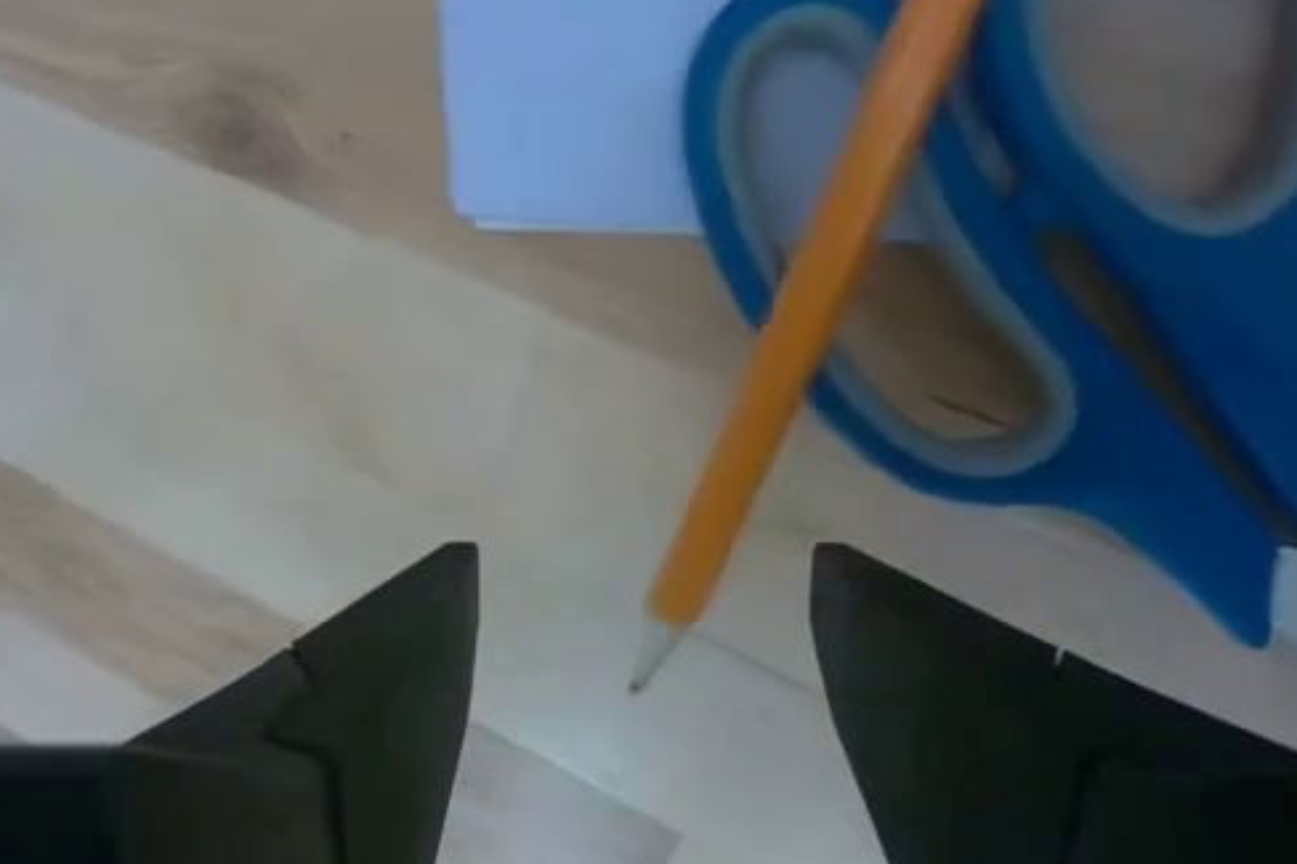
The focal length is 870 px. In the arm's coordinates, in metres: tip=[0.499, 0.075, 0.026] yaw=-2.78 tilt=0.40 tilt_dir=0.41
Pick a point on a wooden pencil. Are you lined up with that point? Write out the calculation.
Wooden pencil: pixel (814, 328)
Where the gripper would land: (664, 543)
Error right in the image ~ 0.016 m
Error up in the image ~ 0.030 m
Image right, in the arm's axes = (cos(yaw), sin(yaw)) = (cos(-2.78), sin(-2.78)) = (-0.935, -0.354)
Image up, in the arm's axes = (-sin(yaw), cos(yaw)) = (0.354, -0.935)
Move = error right * image right + error up * image up = 0.016 * (-0.935, -0.354) + 0.030 * (0.354, -0.935) = (-0.004, -0.034) m
New position = tip + move = (0.499, 0.075) + (-0.004, -0.034) = (0.495, 0.041) m
Length of the move = sqrt((-0.004)**2 + (-0.034)**2) = 0.034 m
Lined up (within 0.02 m)? 0.034 >= 0.02, so no
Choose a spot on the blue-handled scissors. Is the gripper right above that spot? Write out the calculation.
Blue-handled scissors: pixel (1210, 272)
Where the gripper would land: (664, 543)
Error right in the image ~ 0.056 m
Error up in the image ~ 0.039 m
Image right, in the arm's axes = (cos(yaw), sin(yaw)) = (cos(-2.78), sin(-2.78)) = (-0.935, -0.354)
Image up, in the arm's axes = (-sin(yaw), cos(yaw)) = (0.354, -0.935)
Move = error right * image right + error up * image up = 0.056 * (-0.935, -0.354) + 0.039 * (0.354, -0.935) = (-0.039, -0.056) m
New position = tip + move = (0.499, 0.075) + (-0.039, -0.056) = (0.460, 0.019) m
Length of the move = sqrt((-0.039)**2 + (-0.056)**2) = 0.068 m
Lined up (within 0.02 m)? 0.068 >= 0.02, so no
